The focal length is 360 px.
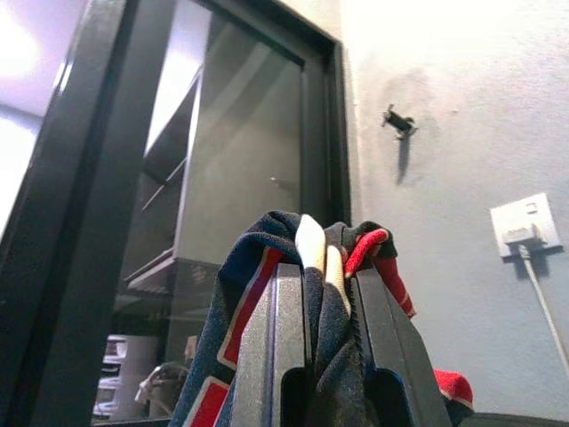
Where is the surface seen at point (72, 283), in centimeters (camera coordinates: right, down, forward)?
(-27.7, 9.7, 46.6)

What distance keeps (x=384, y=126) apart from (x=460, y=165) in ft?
0.771

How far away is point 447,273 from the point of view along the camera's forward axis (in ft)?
2.089

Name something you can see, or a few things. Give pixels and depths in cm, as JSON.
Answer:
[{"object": "wall socket", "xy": [524, 222], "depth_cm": 55.0}]

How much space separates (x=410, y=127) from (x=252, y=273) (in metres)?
0.754

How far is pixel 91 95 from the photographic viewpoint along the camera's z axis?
0.543 metres

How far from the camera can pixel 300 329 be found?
72mm

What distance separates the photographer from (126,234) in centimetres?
53.4

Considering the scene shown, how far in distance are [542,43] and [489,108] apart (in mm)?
125

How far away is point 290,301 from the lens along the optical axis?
0.078 meters

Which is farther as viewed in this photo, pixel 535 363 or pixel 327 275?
pixel 535 363

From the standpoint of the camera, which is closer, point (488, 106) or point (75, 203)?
point (75, 203)

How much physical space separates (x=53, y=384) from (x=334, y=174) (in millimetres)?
658

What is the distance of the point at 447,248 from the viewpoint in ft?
2.126

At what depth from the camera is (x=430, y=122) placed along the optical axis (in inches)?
29.25

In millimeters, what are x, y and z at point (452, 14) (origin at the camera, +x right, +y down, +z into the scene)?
(362, -416, 767)

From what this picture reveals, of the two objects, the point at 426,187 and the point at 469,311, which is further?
the point at 426,187

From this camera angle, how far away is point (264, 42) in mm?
868
